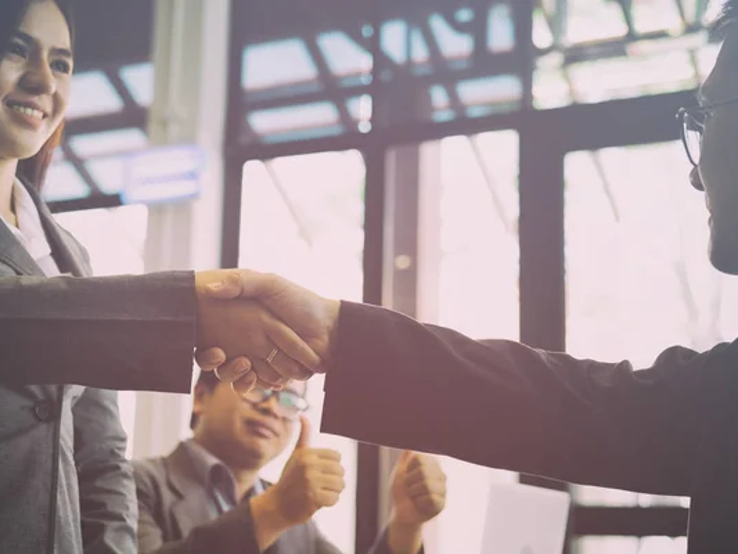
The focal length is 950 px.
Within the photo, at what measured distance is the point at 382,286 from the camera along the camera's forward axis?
3.91 meters

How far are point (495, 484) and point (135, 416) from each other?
7.14 ft

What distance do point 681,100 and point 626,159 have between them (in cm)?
29

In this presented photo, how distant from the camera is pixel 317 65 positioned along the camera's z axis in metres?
4.26

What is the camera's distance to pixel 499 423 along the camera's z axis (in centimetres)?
137

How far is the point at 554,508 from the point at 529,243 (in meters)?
1.54

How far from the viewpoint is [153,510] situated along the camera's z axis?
97.3 inches

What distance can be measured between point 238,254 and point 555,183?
4.80ft

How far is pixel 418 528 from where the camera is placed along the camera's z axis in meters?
2.17

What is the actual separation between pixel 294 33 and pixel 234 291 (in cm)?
310

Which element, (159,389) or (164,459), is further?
(164,459)

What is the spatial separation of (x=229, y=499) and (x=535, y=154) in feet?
6.02

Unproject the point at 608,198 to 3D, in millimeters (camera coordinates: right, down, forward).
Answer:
(890, -291, 3535)

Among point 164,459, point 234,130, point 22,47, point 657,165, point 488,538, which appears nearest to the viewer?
point 22,47

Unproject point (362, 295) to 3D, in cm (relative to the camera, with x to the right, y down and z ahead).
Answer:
(-3, 8, 391)

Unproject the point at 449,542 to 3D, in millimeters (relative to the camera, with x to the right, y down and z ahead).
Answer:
(298, 985, 3525)

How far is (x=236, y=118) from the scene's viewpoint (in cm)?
440

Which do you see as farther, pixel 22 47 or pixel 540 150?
pixel 540 150

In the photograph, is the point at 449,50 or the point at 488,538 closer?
the point at 488,538

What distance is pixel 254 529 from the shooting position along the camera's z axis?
84.7 inches

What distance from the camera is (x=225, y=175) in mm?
4352

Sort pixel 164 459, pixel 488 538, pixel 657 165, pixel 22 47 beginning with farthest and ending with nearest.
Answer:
pixel 657 165 → pixel 164 459 → pixel 488 538 → pixel 22 47

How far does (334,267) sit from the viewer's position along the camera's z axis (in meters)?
4.03
